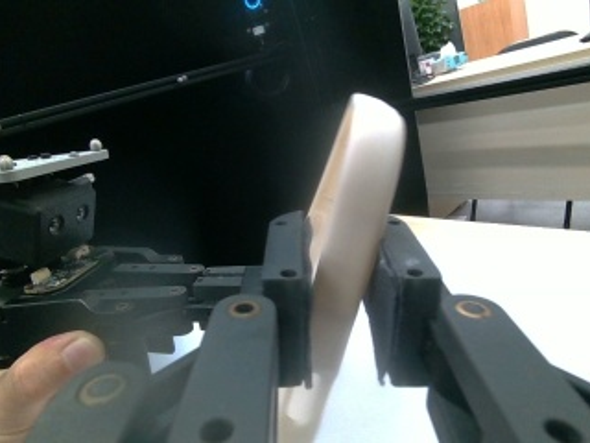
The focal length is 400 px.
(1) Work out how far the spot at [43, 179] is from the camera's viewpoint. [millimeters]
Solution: Around 186 mm
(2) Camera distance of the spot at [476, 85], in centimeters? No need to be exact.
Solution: Around 110 cm
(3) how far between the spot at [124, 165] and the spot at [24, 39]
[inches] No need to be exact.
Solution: Around 16 in
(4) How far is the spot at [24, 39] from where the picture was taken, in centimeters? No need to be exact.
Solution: Around 107 cm
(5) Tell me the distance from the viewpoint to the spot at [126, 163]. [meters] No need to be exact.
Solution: Around 1.24 m
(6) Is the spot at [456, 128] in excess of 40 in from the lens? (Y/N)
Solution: Y
